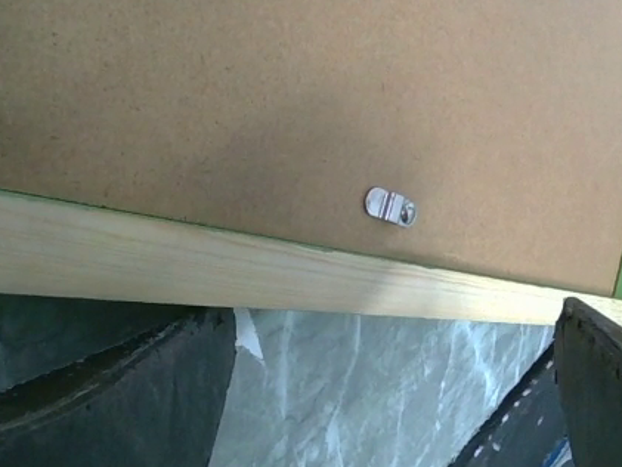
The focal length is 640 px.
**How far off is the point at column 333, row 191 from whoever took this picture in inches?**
6.3

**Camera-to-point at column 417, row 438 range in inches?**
9.0

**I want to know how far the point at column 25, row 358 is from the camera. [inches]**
5.1

